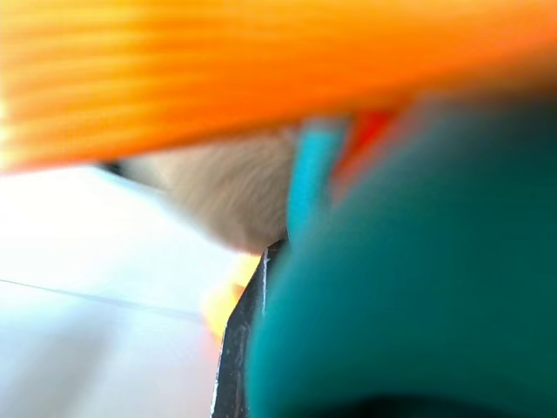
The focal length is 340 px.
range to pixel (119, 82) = 7 centimeters
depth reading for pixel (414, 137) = 5 centimeters
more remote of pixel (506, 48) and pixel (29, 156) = Pixel (29, 156)
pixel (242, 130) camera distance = 6 centimeters
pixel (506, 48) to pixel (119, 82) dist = 7 centimeters
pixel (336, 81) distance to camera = 6 centimeters
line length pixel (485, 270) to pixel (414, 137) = 2 centimeters
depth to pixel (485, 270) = 5 centimeters
